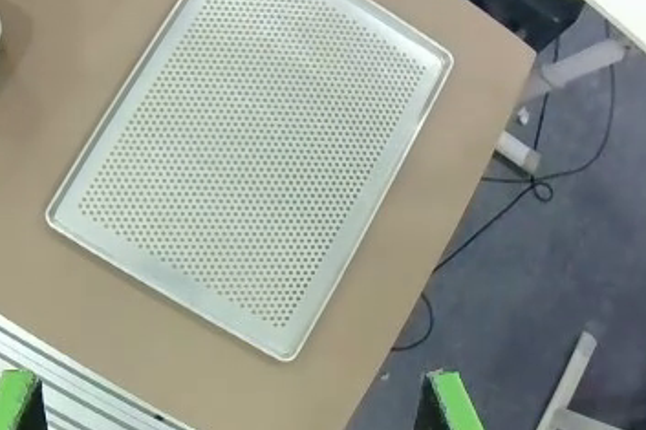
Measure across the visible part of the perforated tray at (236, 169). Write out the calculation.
Physical size ≈ 30.6 cm
Edge pixels: (135, 68), (374, 211)
Apparent size = sqrt((374 - 135)^2 + (211 - 68)^2) = 279 px
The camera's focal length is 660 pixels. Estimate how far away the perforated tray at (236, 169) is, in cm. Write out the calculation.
Depth = focal length * physical size / apparent size = 660 * 30.6 / 279 = 72.4 cm
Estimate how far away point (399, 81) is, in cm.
74.3
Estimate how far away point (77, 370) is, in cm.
80.6
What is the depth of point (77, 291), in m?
0.687
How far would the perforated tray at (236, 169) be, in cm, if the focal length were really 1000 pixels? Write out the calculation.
Depth = focal length * physical size / apparent size = 1000 * 30.6 / 279 = 109.7 cm
